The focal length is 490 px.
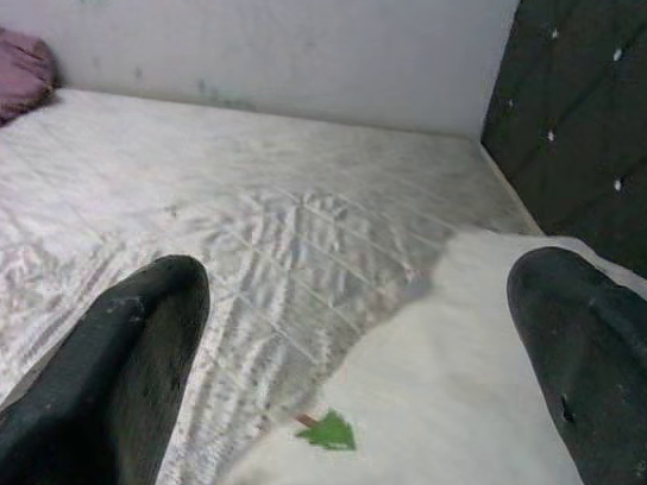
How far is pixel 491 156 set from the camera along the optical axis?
1.311 meters

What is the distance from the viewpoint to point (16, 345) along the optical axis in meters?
0.596

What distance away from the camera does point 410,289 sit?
58.3 centimetres

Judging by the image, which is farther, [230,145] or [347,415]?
[230,145]

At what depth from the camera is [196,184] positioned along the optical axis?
3.291 ft

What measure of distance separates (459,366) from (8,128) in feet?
3.838

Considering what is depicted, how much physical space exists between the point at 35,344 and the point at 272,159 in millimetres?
681

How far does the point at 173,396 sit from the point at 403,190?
3.397 ft

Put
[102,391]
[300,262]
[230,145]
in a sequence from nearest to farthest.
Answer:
1. [102,391]
2. [300,262]
3. [230,145]

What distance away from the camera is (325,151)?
4.039 ft

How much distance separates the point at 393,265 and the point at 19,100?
1029 mm

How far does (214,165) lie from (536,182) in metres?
0.704

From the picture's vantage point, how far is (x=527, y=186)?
3.539 feet

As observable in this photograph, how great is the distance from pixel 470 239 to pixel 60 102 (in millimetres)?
1162

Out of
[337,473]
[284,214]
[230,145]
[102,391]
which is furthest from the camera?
[230,145]

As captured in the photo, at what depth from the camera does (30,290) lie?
0.683 meters

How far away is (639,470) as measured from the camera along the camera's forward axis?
0.209ft

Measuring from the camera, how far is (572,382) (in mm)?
79

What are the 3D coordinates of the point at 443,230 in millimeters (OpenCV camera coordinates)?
(237, -25, 960)

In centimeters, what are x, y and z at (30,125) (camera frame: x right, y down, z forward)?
(-69.8, -27.9, 117.1)

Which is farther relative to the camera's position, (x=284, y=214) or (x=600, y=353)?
(x=284, y=214)

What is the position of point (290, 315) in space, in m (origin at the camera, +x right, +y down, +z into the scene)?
(-0.047, 0.105, 0.698)

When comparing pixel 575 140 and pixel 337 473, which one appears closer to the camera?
pixel 337 473
